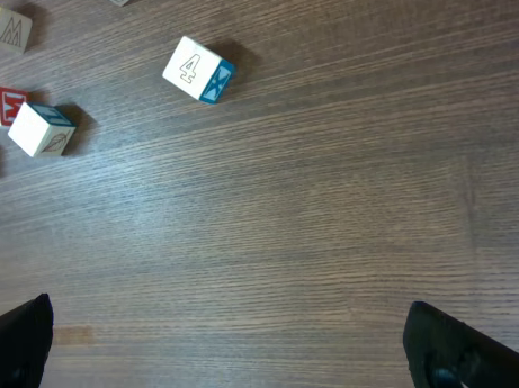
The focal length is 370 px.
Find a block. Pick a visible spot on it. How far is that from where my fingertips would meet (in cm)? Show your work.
Where the fingertips would meet: pixel (227, 318), depth ≈ 9.5 cm
Block: pixel (198, 71), depth ≈ 22.8 cm
Forward = object depth - fingertip depth = 22.8 - 9.5 = 13.3 cm
Right of the fingertips ≈ -1.8 cm
Down from the fingertips ≈ -10.6 cm
Straight-line distance = sqrt(forward^2 + right^2 + down^2) = sqrt(13.3^2 + (-1.8)^2 + (-10.6)^2) = 17.1 cm
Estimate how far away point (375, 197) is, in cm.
23.2
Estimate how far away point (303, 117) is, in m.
0.241
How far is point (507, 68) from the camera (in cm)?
20.5
